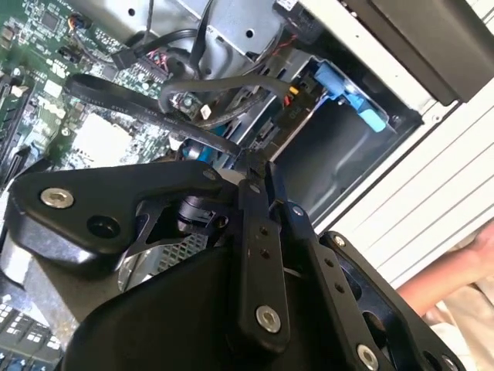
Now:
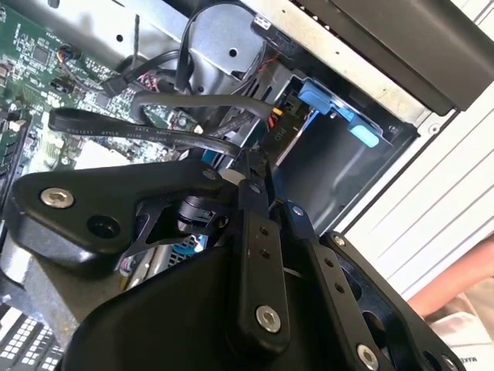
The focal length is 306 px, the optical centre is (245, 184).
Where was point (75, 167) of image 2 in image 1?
[75, 140]
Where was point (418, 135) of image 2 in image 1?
[422, 123]
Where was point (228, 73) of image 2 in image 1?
[243, 53]
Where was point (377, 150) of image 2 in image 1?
[381, 136]
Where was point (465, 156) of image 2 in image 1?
[453, 158]
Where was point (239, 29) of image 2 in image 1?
[258, 11]
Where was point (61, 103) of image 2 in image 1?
[66, 73]
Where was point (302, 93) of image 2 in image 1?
[318, 74]
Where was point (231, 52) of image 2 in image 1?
[248, 32]
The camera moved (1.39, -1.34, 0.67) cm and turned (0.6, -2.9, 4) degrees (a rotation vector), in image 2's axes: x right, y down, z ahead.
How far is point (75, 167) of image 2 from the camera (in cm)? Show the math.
In image 1: (75, 140)
Lens distortion: small
Without the rotation = (75, 140) rotated by (-0.6, 2.9, -4) degrees = (92, 155)
Parallax in x = 92 - 75 = 17 px
Pixels from centre = 92 - 245 = -153 px
Depth = (focal length * move right - pixels from centre * move ahead) / parallax = (306 * 1.39 - (-153) * 0.67) / 17 = (425.34 - (-102.51)) / 17 = 527.85 / 17 = 31.1 cm
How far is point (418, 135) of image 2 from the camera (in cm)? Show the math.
In image 1: (422, 123)
Lens distortion: small
Without the rotation = (422, 123) rotated by (-0.6, 2.9, -4) degrees = (438, 111)
Parallax in y = 111 - 135 = -24 px
Pixels from centre = 111 - 184 = -73 px
Depth = (focal length * move down - pixels from centre * move ahead) / parallax = (306 * (-1.34) - (-73) * 0.67) / (-24) = (-410.04 - (-48.91)) / (-24) = -361.13 / (-24) = 15.0 cm
